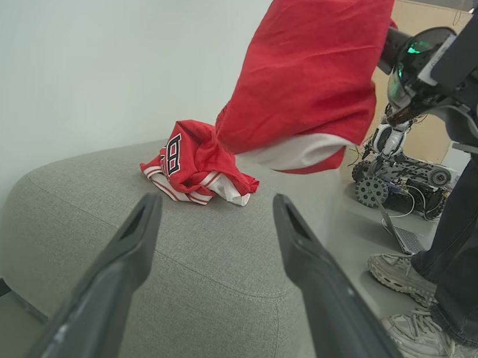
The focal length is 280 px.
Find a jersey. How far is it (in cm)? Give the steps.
Position in the image: (192, 166)
Edges: (167, 141), (243, 205)
Span in pixels = √((243 − 167)² + (205 − 141)²) = 99 px
Real span ≈ 17.1 cm
Depth = focal length × real span ÷ span in pixels = 280 × 17.1 ÷ 99 = 48.4 cm
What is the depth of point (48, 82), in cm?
51.3
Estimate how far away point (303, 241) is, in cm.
9.1
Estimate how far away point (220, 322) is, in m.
0.34
